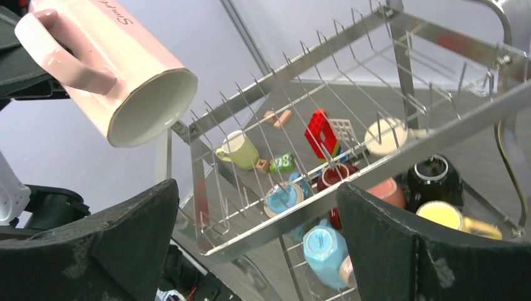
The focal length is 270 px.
Operator: Suppose the photo is turned upside down. Does the light blue mug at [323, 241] end up nearer the top than the cup?
Robot: yes
Operator: If the cup were stacked directly on top of the light blue mug, which way would the cup have to shift sideways in the image: left or right?
Robot: right
Operator: Is the left half of the image free of the cup?
Robot: no
Operator: Would a student be correct in claiming the camera is closer to the light blue mug than to the cup?
Robot: no
Operator: If the cup were perfectly sharp in this shot, would any blur on the light blue mug come from it being behind the focus or in front of the focus?
Robot: behind the focus
